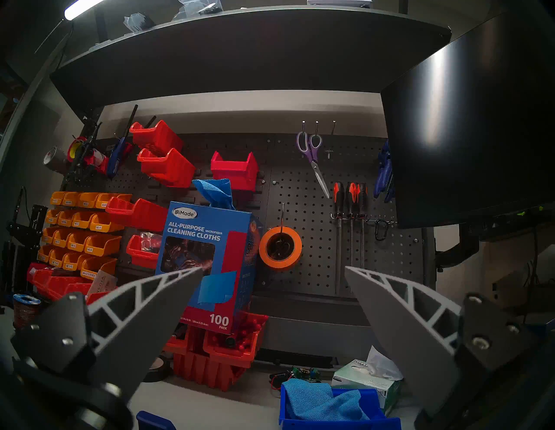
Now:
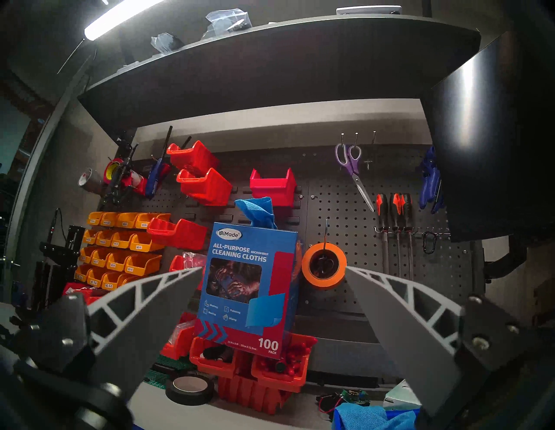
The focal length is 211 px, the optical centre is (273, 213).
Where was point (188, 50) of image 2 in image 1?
[158, 30]
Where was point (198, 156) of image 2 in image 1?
[161, 136]
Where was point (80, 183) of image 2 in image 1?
[44, 162]
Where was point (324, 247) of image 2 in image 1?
[282, 231]
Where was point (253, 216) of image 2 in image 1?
[210, 196]
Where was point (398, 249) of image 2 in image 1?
[351, 235]
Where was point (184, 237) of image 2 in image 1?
[143, 217]
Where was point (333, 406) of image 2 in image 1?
[281, 382]
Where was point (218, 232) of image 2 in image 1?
[173, 211]
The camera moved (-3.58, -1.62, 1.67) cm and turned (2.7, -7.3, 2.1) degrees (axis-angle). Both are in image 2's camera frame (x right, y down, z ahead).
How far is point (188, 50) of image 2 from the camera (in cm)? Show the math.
Match in image 1: (158, 30)
Lens distortion: too large to triangulate
Depth ≈ 55.6 cm
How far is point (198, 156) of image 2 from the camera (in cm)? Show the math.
Match in image 1: (161, 136)
Lens distortion: too large to triangulate
Depth ≈ 64.4 cm
